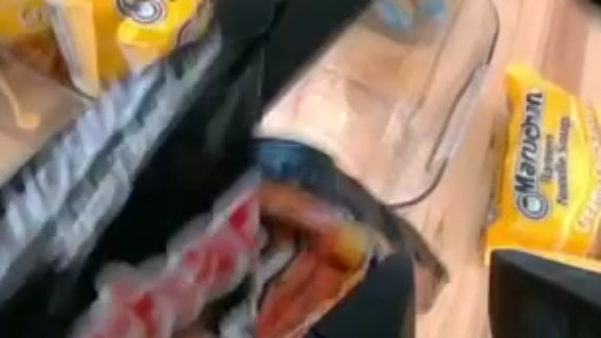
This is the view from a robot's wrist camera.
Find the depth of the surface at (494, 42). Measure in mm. Approx. 496 mm
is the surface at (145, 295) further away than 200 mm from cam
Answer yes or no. No
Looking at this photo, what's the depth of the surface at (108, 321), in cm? Approx. 9.8 cm
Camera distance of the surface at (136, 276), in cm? Approx. 9.8 cm
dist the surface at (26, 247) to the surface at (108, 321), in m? Approx. 0.016 m
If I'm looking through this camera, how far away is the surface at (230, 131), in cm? Approx. 9.6 cm
